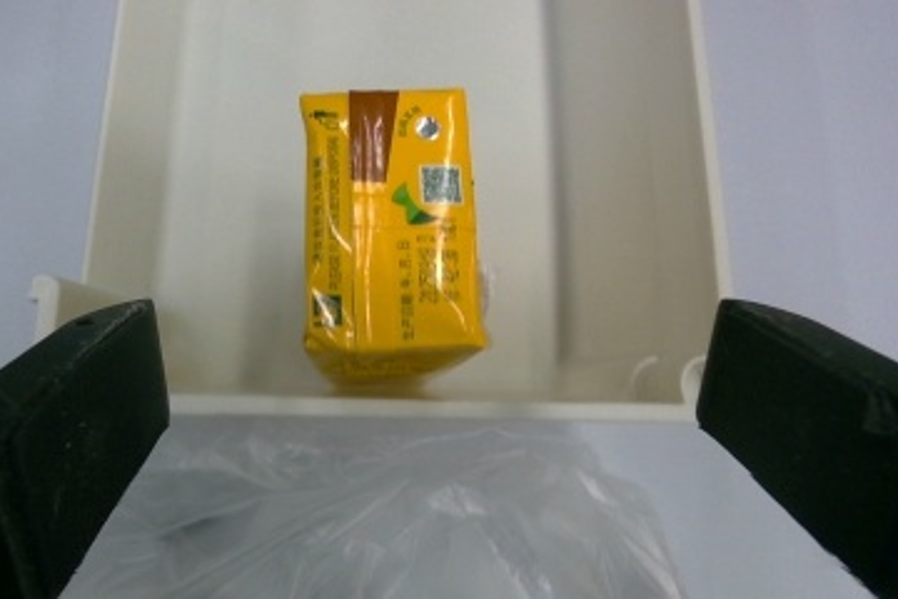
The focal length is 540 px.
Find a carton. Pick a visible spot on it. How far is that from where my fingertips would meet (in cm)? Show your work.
Where the fingertips would meet: at (443, 330), depth ≈ 11.2 cm
Carton: at (390, 230), depth ≈ 12.0 cm
Forward = object depth - fingertip depth = 12.0 - 11.2 = 0.8 cm
Right of the fingertips ≈ -1.1 cm
Down from the fingertips ≈ -2.2 cm
Straight-line distance = sqrt(forward^2 + right^2 + down^2) = sqrt(0.8^2 + (-1.1)^2 + (-2.2)^2) = 2.6 cm
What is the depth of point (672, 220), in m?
0.176
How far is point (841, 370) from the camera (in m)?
0.066
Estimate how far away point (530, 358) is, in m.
0.228
